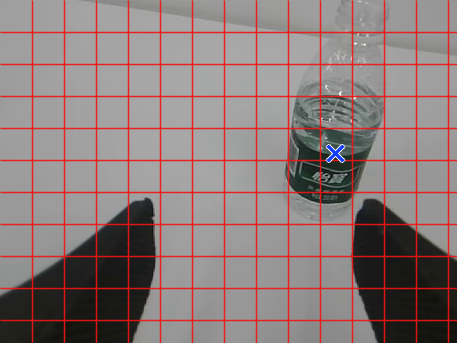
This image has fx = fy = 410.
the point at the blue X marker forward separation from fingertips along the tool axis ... 141 mm
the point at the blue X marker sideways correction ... 59 mm to the right
